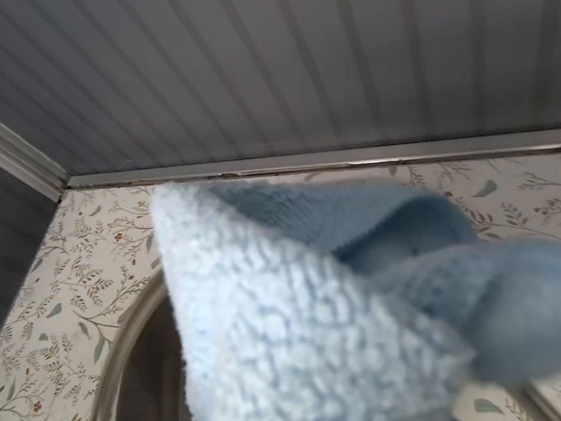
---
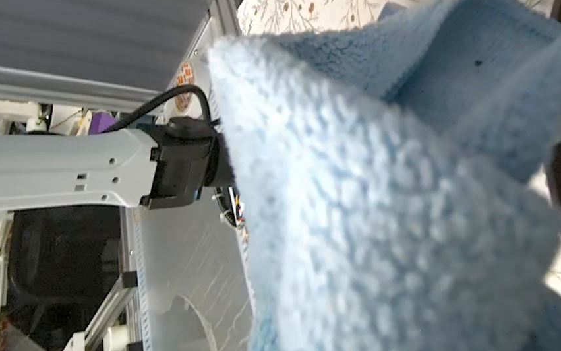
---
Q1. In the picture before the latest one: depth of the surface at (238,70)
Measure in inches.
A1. Approximately 18.8 inches.

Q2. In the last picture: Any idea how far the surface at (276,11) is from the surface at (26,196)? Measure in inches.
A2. roughly 13.1 inches

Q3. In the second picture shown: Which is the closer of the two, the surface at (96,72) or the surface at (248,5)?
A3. That's the surface at (248,5).

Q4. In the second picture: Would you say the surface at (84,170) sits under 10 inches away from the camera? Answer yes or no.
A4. No.

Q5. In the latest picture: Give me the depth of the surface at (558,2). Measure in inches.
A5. The depth is 7.2 inches.

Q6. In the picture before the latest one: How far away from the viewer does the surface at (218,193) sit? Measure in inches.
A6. 3.3 inches, roughly.

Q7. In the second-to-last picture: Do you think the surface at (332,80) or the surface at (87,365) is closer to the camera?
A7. Pretty sure it's the surface at (332,80).

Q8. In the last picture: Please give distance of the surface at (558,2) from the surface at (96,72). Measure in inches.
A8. They're about 30.2 inches apart.

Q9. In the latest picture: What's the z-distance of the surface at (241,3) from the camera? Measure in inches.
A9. It's 27.0 inches away.

